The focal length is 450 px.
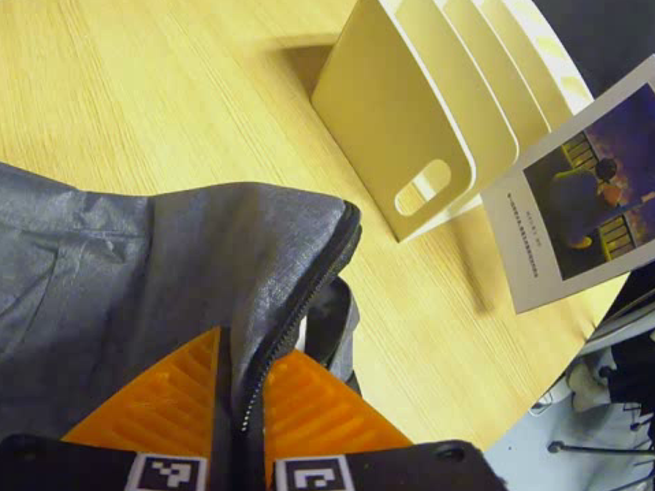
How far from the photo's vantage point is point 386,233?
468 mm

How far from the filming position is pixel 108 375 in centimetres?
27.7

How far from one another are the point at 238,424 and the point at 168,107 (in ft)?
1.34

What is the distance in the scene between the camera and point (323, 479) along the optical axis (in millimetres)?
70

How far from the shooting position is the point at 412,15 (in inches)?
16.27

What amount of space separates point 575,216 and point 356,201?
0.23m

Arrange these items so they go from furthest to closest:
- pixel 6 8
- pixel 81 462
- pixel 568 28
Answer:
pixel 568 28 > pixel 6 8 > pixel 81 462

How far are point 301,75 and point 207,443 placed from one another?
0.52m

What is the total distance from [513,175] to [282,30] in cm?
38.4

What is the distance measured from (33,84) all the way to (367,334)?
0.45 metres

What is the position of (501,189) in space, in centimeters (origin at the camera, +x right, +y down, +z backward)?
(18.4, -5.7, -43.0)

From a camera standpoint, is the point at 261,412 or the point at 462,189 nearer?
the point at 261,412

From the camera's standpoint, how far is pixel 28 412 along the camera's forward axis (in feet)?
0.78

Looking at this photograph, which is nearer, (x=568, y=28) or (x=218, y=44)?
(x=218, y=44)

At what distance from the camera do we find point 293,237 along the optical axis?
142 mm

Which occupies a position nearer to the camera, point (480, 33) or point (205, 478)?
point (205, 478)

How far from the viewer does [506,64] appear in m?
0.45

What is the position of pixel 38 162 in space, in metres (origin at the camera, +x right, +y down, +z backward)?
(-0.260, -0.078, -0.327)

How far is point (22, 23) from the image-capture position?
367 mm

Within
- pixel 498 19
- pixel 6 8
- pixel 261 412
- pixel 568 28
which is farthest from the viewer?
pixel 568 28

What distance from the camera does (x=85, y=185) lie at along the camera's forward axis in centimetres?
34.1

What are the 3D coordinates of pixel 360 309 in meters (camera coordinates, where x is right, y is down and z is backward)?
(0.033, 0.070, -0.418)

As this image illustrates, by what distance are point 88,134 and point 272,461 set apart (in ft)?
1.29
